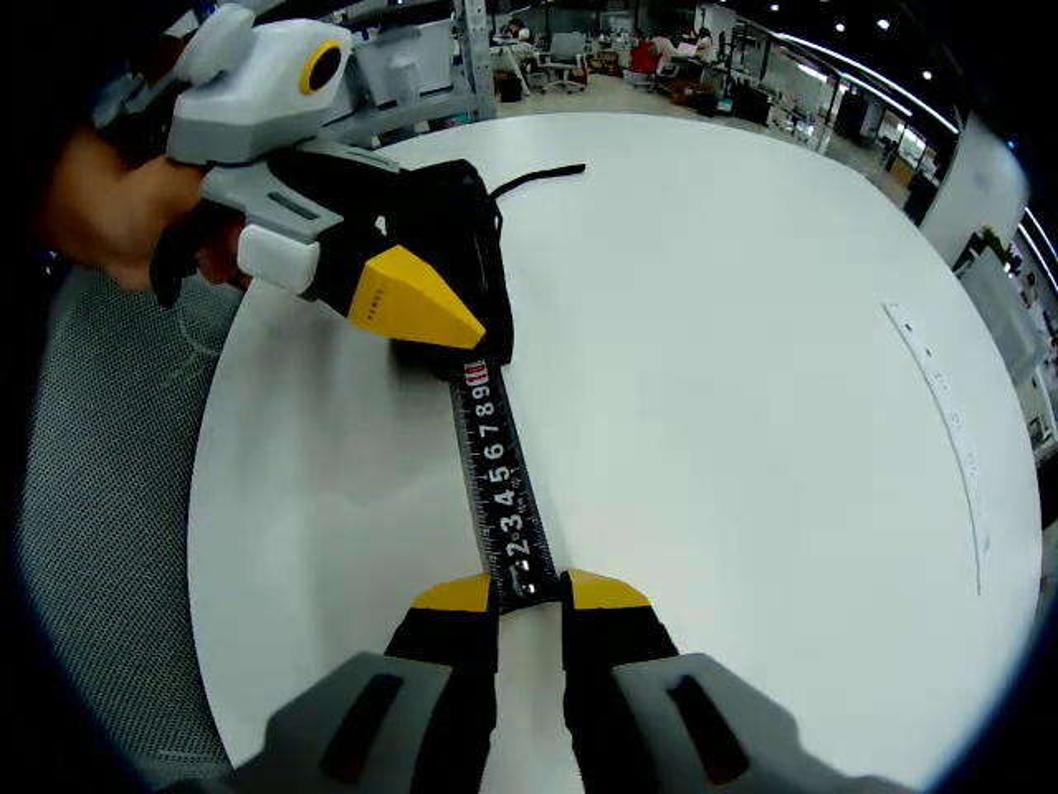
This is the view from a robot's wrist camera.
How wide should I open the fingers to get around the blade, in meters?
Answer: The breadth of the blade is about 0.021 m.
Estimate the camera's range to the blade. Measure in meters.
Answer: The distance from the camera to the blade is 0.124 m.
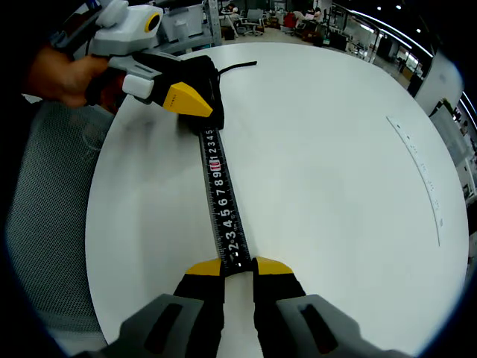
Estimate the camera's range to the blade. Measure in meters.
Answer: The distance from the camera to the blade is 0.133 m.
